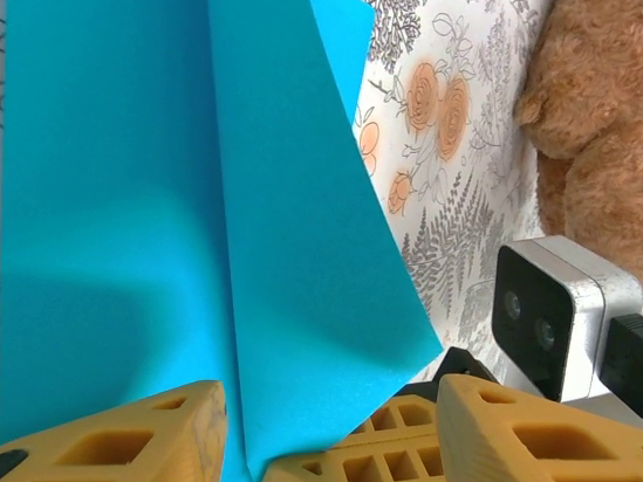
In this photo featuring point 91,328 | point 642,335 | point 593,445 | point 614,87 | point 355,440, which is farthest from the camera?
point 614,87

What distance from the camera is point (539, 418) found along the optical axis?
0.236 ft

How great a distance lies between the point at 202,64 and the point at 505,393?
3.26 inches

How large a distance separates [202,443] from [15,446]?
27 mm

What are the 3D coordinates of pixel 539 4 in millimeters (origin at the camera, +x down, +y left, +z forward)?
(-155, -143, 295)

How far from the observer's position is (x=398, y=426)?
6.08 inches

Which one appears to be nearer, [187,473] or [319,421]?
[187,473]

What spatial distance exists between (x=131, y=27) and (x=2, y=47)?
0.020 meters

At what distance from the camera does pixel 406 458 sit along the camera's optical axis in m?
0.143

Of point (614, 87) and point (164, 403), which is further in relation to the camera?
point (614, 87)

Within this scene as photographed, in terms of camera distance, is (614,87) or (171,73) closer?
(171,73)

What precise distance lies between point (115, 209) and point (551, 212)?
1.200 feet

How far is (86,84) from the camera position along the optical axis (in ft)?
0.243

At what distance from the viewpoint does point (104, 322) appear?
0.088 m

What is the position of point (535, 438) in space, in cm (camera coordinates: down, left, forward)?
(3.1, -3.3, 7.2)

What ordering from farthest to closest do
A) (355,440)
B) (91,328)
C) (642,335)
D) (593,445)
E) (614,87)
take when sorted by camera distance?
(614,87), (355,440), (642,335), (91,328), (593,445)

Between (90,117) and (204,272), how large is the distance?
41 millimetres

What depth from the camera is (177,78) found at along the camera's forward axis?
0.086 meters

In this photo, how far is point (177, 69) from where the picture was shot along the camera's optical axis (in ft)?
0.280

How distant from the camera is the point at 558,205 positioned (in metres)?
0.361

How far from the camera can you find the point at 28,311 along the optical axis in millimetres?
77

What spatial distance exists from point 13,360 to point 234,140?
0.176 feet

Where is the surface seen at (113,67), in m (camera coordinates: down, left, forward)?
(-0.029, 0.035, 0.077)
